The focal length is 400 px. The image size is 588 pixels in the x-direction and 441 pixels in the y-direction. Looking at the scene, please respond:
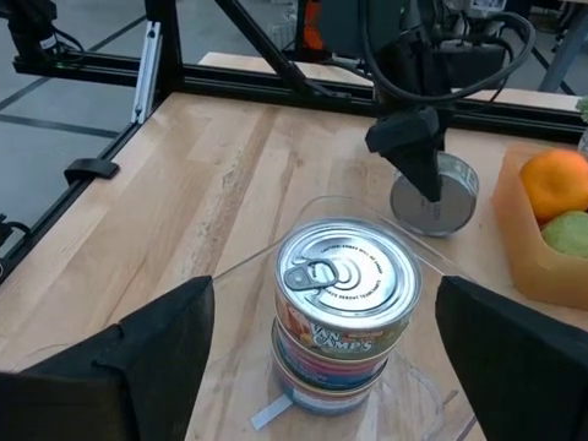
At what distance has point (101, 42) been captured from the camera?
297.9cm

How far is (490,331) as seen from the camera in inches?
3.20

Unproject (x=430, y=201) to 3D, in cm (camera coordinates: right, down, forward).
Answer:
(13.0, -1.8, 38.2)

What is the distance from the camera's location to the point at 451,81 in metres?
0.36

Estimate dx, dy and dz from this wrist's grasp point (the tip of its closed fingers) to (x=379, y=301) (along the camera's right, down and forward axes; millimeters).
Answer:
(36, 22, 95)

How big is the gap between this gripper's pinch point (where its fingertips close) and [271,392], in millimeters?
213

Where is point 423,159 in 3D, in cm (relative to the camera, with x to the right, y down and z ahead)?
(11.4, -5.4, 35.5)

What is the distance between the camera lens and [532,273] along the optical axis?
356 millimetres

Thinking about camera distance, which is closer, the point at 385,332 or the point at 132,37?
the point at 385,332

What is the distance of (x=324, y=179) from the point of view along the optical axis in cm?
49.7

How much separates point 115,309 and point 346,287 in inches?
8.75

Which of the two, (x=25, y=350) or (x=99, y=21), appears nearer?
(x=25, y=350)

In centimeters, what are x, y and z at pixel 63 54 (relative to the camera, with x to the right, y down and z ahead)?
(-39.6, -28.5, 66.9)

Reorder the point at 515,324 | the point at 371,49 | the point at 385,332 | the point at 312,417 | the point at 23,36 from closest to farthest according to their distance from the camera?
the point at 515,324
the point at 385,332
the point at 312,417
the point at 371,49
the point at 23,36

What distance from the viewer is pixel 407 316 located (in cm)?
20.3

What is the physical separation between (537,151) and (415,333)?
243mm

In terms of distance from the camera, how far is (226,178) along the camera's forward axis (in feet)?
1.59

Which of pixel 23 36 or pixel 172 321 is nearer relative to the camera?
pixel 172 321

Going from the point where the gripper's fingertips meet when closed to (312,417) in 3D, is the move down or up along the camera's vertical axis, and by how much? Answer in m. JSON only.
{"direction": "down", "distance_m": 0.120}

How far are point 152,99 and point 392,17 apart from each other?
413mm

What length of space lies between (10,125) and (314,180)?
2.27 m

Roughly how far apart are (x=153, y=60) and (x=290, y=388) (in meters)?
0.51

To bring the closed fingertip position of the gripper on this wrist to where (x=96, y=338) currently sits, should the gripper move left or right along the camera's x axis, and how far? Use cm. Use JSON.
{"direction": "left", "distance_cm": 4.3}

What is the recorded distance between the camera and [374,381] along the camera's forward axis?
0.25m

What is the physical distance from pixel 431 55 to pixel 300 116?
0.29 meters

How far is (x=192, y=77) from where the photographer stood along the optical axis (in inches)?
26.09

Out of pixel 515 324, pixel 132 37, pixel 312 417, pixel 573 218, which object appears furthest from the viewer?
pixel 132 37
